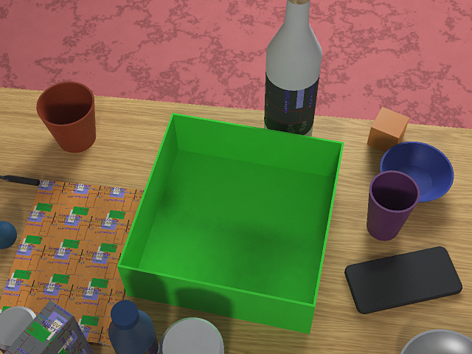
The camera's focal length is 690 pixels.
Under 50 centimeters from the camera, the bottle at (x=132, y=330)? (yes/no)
no
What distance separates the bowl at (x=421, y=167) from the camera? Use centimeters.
around 104.9 centimeters
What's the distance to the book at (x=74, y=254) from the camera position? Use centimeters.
around 96.9 centimeters
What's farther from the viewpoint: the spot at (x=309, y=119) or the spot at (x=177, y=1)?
the spot at (x=177, y=1)
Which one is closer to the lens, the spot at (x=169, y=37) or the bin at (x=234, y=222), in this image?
the bin at (x=234, y=222)
